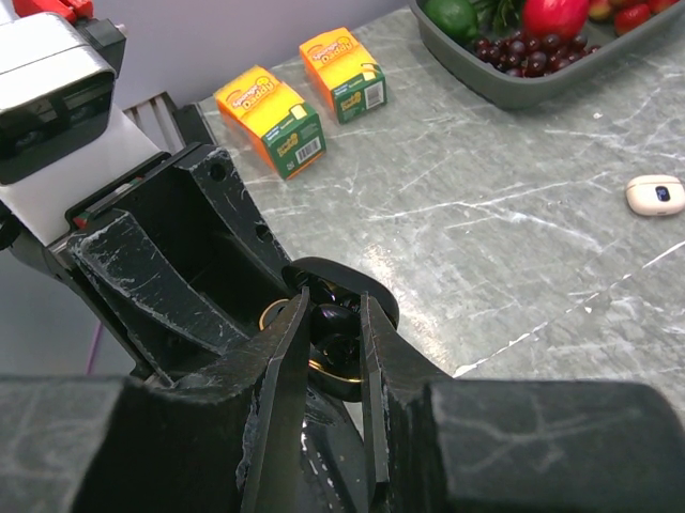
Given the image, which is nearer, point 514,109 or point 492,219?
point 492,219

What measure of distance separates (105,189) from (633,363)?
443mm

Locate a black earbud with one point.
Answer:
(333, 323)

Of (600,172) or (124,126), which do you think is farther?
(600,172)

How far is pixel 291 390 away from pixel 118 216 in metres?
0.111

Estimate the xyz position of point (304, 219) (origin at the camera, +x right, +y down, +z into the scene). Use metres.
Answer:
(-0.055, -0.041, 0.502)

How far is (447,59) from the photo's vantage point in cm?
55.0

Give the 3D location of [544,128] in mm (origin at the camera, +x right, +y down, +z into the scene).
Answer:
(240, -155, 517)

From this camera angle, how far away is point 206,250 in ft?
0.639

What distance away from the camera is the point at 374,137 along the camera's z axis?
54.4 centimetres

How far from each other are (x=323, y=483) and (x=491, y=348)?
338 mm

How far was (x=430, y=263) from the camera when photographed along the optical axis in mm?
457

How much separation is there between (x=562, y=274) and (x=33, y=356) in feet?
1.903

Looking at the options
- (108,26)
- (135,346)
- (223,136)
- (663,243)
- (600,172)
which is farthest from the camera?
(223,136)

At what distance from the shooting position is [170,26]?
0.553m

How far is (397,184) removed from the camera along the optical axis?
0.508 m

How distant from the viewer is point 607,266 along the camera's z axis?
43.2 centimetres

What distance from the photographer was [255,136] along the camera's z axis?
49.0 centimetres
